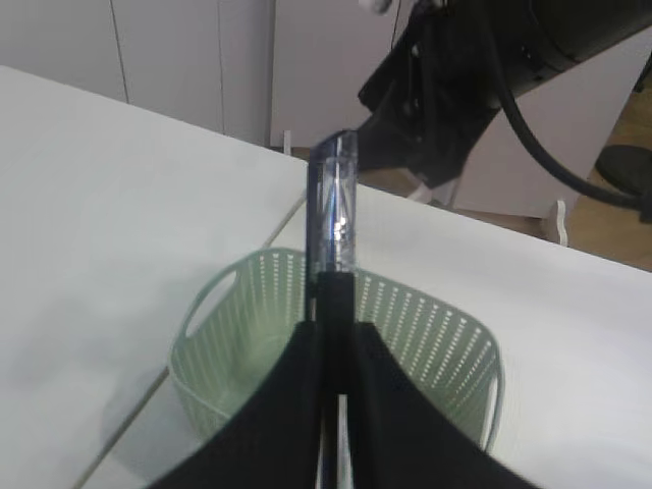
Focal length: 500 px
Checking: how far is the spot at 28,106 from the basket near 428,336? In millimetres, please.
672

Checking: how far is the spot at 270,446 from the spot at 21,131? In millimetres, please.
755

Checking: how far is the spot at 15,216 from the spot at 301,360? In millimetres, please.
571

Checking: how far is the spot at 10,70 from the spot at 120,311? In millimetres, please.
582

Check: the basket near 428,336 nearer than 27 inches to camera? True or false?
True.

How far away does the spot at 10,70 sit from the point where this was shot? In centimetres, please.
82.2

